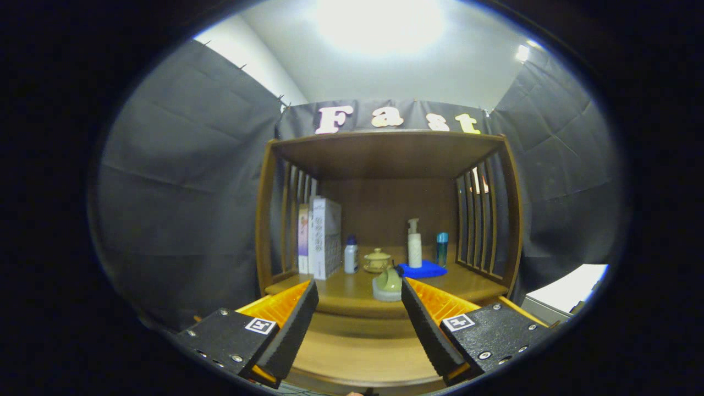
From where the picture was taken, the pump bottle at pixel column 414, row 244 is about 53 cm away.
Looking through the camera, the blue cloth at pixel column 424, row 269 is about 46 cm away.
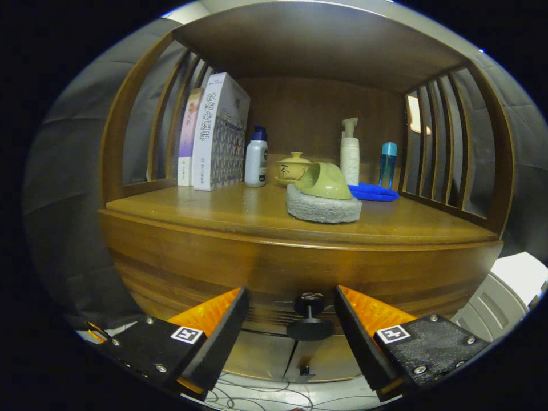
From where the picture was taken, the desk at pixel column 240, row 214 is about 17 cm away.
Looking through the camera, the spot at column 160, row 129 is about 26 cm away.
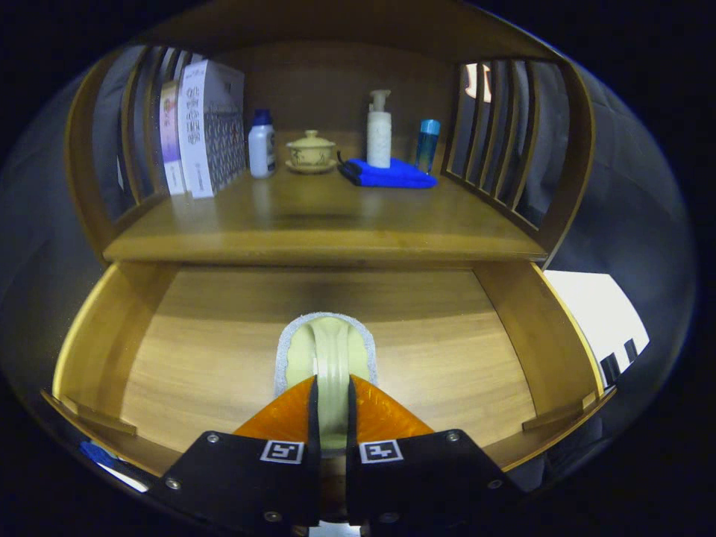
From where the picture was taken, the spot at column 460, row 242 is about 24 cm away.
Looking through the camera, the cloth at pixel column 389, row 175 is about 35 cm away.
